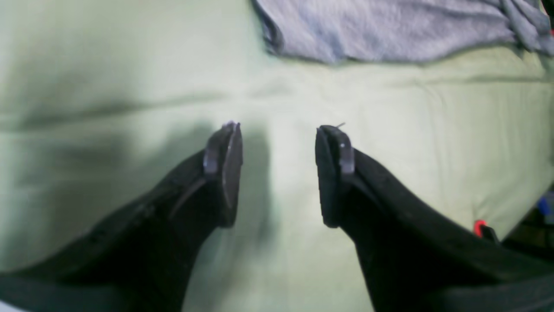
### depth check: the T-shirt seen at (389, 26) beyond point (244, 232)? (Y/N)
Y

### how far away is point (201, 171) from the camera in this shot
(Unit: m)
About 0.08 m

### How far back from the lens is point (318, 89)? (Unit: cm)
About 17 cm

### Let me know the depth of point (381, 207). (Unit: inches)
About 3 in

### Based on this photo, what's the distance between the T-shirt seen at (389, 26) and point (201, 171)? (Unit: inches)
About 8 in

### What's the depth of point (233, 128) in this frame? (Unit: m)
About 0.10 m

